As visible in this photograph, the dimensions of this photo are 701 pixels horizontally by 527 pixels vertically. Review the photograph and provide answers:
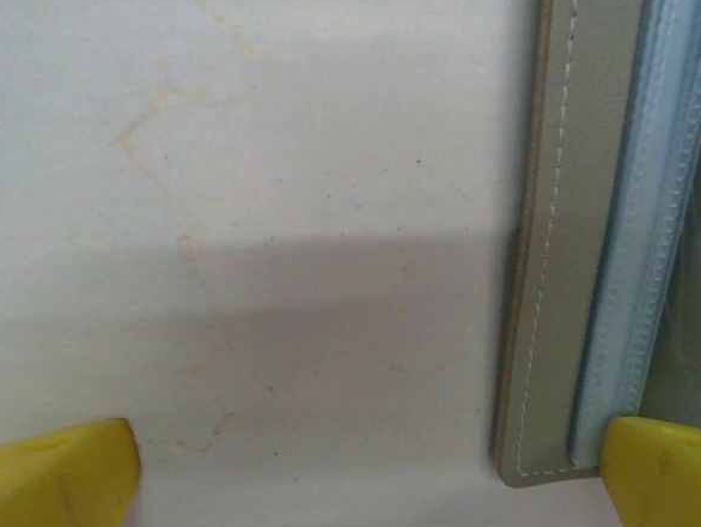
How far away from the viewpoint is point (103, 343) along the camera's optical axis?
0.272ft

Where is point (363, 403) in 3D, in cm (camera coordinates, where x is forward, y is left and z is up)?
(8.9, -0.2, -2.6)

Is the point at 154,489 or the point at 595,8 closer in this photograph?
the point at 595,8

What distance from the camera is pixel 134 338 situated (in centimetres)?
8.3

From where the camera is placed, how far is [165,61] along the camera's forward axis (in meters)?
0.069

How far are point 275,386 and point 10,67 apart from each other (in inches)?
2.55

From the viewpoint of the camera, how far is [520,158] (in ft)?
0.244

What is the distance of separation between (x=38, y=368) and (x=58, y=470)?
0.80 inches

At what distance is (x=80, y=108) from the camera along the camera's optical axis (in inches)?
2.78

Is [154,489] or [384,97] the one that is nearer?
[384,97]

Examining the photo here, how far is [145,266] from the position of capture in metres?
0.079

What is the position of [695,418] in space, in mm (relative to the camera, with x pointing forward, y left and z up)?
(87, -65, -29)

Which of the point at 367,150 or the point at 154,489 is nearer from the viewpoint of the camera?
the point at 367,150

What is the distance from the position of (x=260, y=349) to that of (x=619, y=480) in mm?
72

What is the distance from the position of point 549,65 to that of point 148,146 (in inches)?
2.43

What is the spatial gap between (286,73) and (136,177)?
0.093 feet

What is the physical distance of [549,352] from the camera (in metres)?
0.084

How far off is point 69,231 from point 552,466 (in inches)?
3.88

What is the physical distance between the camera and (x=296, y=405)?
0.088 metres

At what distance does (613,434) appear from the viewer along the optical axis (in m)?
0.088

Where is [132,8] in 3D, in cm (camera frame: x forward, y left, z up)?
(6.6, 3.1, 3.6)
